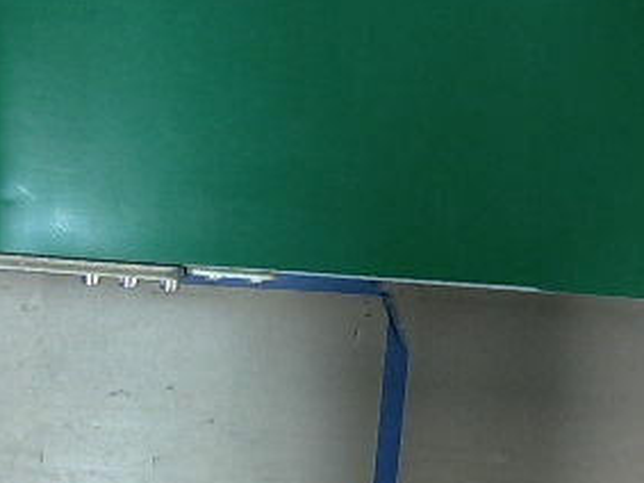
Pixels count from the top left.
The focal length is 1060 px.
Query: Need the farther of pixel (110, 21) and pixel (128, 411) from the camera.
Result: pixel (128, 411)
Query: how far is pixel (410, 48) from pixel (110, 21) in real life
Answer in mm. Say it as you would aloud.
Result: one hundred five millimetres
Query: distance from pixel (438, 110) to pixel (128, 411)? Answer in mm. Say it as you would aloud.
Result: one hundred eighty-eight millimetres
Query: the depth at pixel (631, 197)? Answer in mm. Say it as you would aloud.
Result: three hundred eighty-two millimetres
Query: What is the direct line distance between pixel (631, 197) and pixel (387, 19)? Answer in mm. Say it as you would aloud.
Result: one hundred seven millimetres
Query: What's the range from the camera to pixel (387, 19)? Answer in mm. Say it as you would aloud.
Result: three hundred seventy-seven millimetres
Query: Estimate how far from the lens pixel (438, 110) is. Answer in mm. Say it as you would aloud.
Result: three hundred seventy-nine millimetres
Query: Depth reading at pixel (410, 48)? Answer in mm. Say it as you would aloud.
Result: three hundred seventy-eight millimetres
